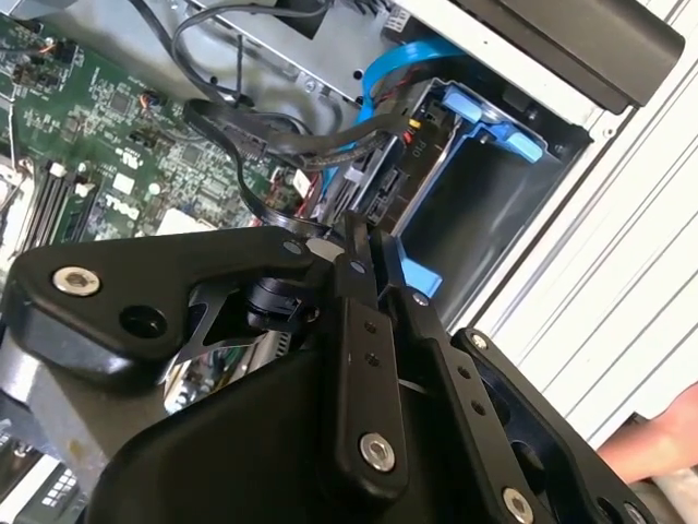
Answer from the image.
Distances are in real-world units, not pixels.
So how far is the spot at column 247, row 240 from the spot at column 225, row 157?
236 millimetres
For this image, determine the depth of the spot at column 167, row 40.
301 millimetres
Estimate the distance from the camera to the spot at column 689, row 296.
368 millimetres
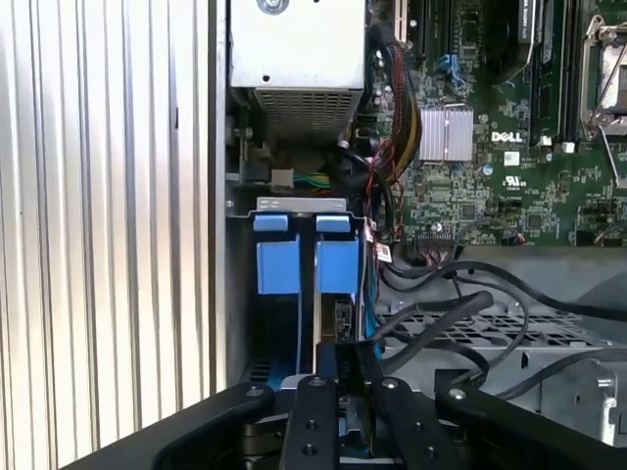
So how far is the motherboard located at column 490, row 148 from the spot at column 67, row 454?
458 millimetres
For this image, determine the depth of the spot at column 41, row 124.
329 millimetres
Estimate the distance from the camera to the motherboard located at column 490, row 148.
328 millimetres
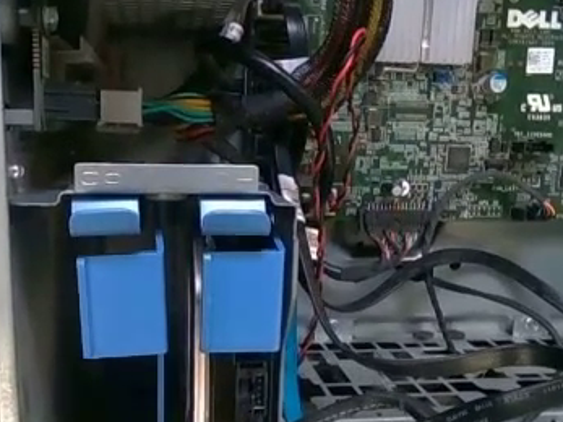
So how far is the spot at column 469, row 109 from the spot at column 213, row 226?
197 millimetres
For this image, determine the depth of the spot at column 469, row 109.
314 millimetres
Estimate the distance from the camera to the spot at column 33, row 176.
152 millimetres
